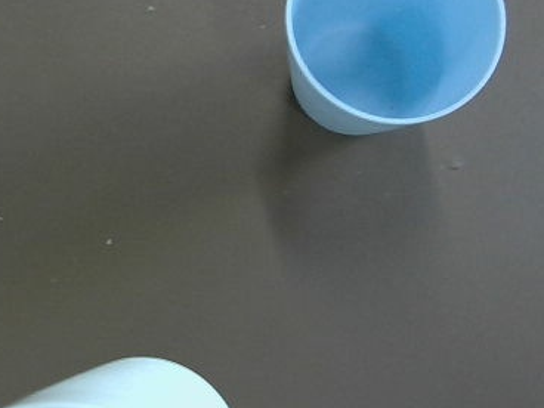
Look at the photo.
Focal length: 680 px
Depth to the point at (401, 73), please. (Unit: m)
I'd estimate 0.323 m.
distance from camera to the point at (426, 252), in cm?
It's about 32.0 cm away.
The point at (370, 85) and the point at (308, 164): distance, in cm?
It comes to 4.7 cm.
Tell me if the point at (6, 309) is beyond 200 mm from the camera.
Yep
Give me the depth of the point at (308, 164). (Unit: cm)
Somewhere near 32.0 cm.
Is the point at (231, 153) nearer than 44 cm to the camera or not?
Yep
